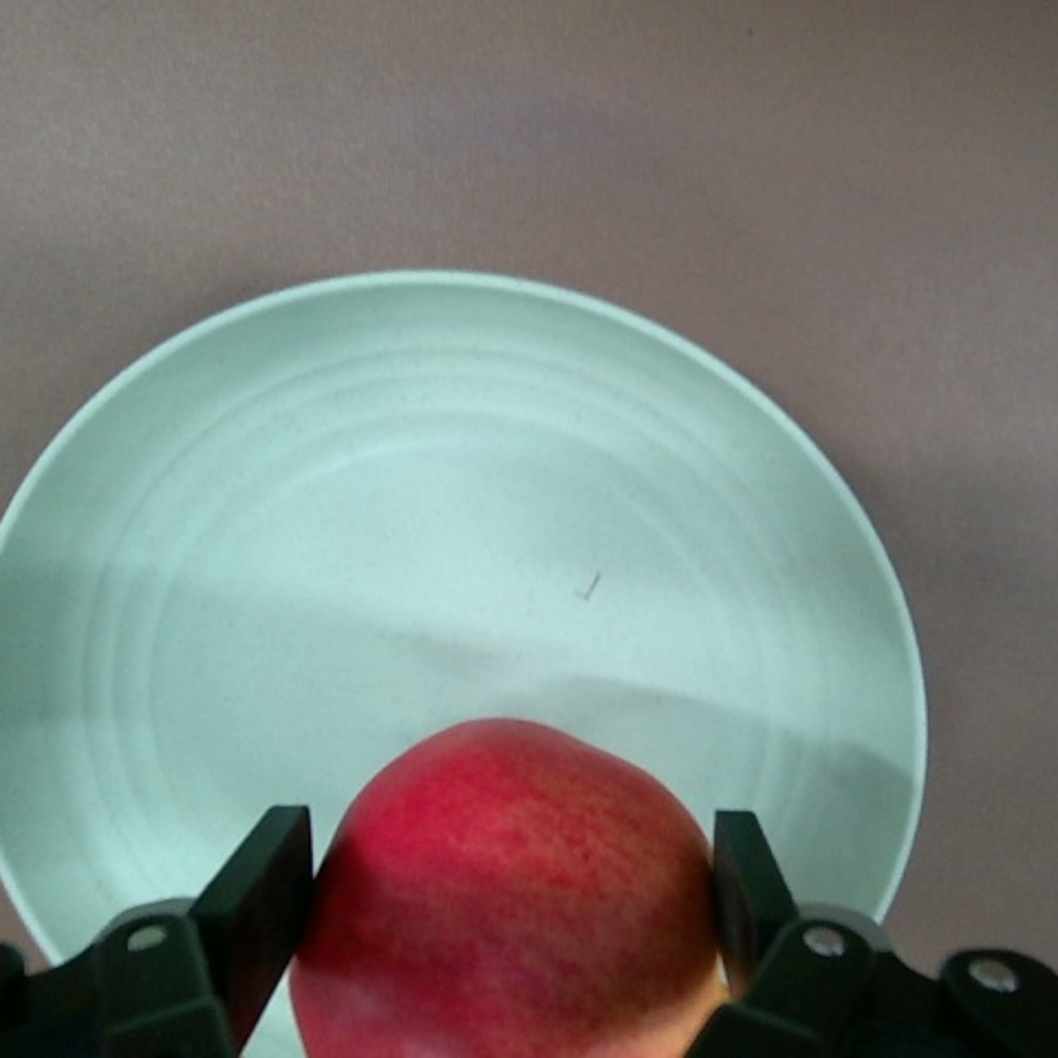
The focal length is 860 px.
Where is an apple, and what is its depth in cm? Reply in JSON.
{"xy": [512, 887], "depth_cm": 12.5}
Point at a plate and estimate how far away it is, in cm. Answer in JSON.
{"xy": [384, 508], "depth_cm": 20.9}
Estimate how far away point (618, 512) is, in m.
0.208
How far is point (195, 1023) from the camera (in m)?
0.089
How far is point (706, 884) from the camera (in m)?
0.138
